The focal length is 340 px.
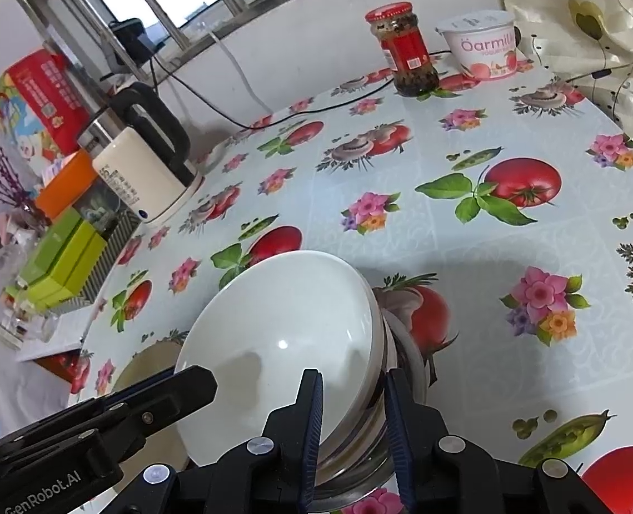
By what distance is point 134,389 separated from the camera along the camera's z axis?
149mm

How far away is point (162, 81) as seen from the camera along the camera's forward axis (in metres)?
0.647

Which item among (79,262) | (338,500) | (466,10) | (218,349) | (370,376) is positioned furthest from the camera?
(79,262)

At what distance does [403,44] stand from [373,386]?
429 millimetres

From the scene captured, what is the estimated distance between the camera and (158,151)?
529 mm

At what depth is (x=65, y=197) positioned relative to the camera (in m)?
0.644

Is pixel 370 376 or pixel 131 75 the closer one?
pixel 370 376

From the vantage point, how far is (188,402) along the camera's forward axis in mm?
135

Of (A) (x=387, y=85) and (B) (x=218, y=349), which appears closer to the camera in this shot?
(B) (x=218, y=349)

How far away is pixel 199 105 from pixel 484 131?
2.017 ft

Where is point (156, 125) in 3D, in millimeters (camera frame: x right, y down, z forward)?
(-278, -233, 518)

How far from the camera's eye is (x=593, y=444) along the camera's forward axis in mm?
112

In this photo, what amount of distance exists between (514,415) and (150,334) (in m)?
0.382

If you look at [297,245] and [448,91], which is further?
[448,91]

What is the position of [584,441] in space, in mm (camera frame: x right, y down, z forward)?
(138, 93, 117)

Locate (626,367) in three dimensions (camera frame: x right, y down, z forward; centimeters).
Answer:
(17.3, 5.8, 12.5)

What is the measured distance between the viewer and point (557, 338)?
0.160 metres

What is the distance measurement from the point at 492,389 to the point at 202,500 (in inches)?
6.49

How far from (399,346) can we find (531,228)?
0.140m

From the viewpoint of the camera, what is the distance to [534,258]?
0.200m

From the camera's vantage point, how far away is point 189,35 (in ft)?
1.939

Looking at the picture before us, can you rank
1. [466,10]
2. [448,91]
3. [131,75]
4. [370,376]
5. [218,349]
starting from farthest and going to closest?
[131,75] → [466,10] → [448,91] → [218,349] → [370,376]

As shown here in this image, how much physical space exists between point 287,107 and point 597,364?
0.648 m
